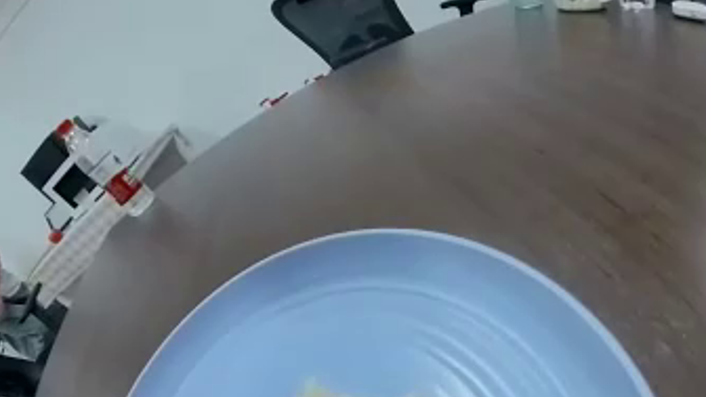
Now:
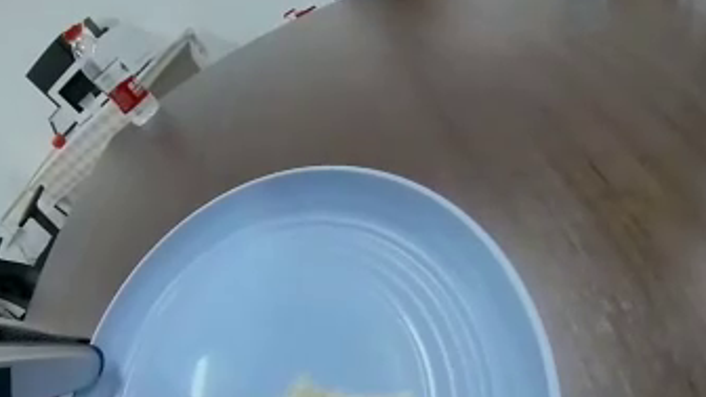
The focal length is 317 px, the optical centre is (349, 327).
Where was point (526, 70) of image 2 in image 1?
[511, 117]
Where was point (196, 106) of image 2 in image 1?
[192, 193]
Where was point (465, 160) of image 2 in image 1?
[479, 211]
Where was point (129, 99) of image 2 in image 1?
[124, 191]
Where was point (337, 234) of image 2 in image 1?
[368, 302]
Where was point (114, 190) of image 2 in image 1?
[116, 281]
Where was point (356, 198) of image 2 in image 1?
[384, 263]
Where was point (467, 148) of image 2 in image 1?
[478, 199]
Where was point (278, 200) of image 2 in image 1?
[299, 275]
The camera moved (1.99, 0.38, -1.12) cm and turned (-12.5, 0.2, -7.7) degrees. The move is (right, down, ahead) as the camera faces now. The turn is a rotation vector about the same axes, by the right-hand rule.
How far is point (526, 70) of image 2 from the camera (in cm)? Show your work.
In image 1: (511, 117)
Lens distortion: too large to triangulate
Depth: about 19.0 cm
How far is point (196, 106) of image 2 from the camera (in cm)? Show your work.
In image 1: (192, 193)
Lens distortion: too large to triangulate
Depth: about 40.1 cm
